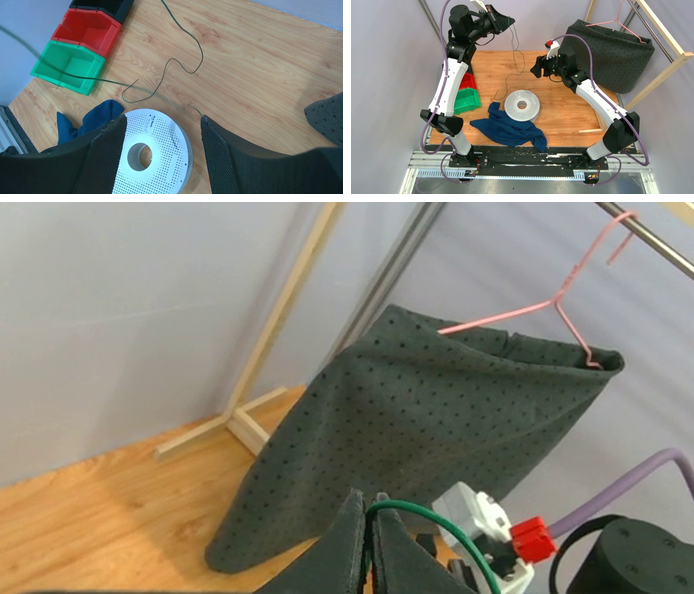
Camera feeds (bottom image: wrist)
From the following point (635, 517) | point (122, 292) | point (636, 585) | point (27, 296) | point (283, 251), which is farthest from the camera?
point (635, 517)

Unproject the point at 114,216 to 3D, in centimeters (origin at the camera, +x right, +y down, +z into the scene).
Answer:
(-19.9, -15.5, 47.7)

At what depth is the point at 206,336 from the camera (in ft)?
2.288

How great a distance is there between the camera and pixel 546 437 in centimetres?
72.2

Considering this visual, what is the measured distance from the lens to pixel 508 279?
2.589ft

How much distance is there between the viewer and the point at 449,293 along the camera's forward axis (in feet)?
2.788

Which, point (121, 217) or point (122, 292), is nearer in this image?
point (121, 217)

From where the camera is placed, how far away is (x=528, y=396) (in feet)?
2.069

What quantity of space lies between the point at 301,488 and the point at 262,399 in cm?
32.7

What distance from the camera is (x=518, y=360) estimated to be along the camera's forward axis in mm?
590

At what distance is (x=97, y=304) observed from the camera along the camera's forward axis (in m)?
0.531

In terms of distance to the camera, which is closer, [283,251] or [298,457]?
[298,457]

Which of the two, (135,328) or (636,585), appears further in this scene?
(135,328)

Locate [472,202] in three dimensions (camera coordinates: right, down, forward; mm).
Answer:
(184, -284, 792)

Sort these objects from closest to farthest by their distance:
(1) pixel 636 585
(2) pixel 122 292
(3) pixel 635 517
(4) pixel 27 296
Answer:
(1) pixel 636 585 < (4) pixel 27 296 < (2) pixel 122 292 < (3) pixel 635 517

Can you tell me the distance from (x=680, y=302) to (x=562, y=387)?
193mm

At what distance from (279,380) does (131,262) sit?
0.418 m

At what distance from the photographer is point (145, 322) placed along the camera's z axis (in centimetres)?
59.9

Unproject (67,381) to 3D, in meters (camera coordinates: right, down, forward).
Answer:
(-0.294, -0.017, 0.580)

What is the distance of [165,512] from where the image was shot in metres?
0.699

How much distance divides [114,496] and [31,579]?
0.136 m

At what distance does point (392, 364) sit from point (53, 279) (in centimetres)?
30.5

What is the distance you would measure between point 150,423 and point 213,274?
25.1 cm
